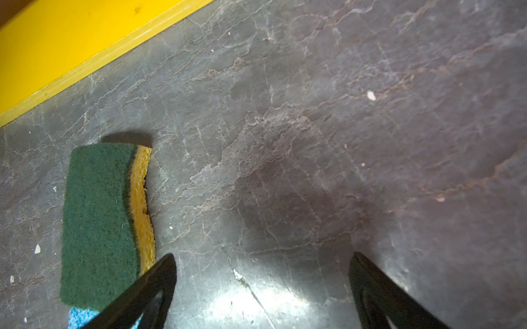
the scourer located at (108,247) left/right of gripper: Left.
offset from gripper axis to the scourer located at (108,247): 0.104 m left / 0.023 m down.
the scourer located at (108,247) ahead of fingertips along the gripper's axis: 0.030 m.
